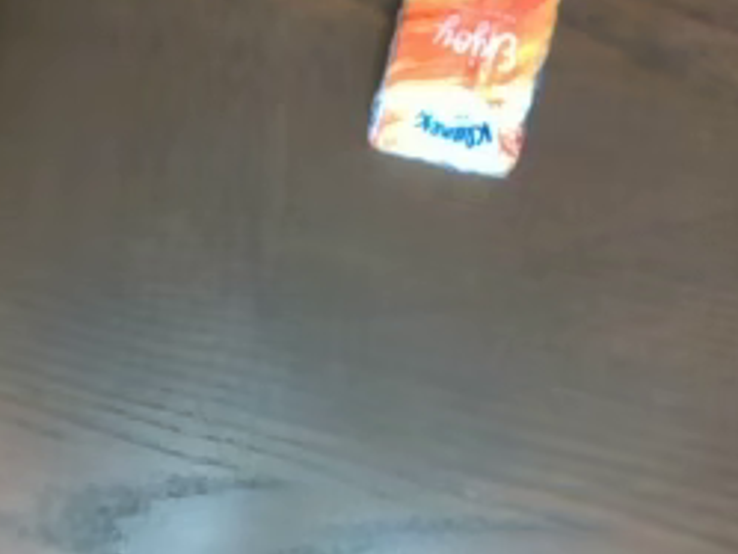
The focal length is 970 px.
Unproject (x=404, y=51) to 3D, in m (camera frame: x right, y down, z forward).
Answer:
(0.012, -0.079, 0.348)

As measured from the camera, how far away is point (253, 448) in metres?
0.384

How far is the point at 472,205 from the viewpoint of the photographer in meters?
0.380

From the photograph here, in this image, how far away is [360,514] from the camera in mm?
387

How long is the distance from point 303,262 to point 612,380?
5.13 inches

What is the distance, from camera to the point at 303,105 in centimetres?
37.7

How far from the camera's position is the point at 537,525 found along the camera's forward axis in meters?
0.388

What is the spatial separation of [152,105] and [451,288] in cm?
13.7

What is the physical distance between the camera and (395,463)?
386mm

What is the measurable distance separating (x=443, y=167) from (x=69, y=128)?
0.147 meters

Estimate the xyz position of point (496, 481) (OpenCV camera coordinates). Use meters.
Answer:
(0.051, 0.083, 0.387)

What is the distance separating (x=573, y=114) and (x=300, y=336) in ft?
0.444

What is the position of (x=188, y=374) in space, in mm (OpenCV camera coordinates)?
(-73, 40, 382)

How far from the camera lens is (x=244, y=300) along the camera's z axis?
381mm

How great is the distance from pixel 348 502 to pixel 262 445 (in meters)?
0.042

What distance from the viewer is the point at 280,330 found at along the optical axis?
382 mm

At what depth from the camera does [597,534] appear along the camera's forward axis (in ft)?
1.274

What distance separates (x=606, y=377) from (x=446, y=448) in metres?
0.069
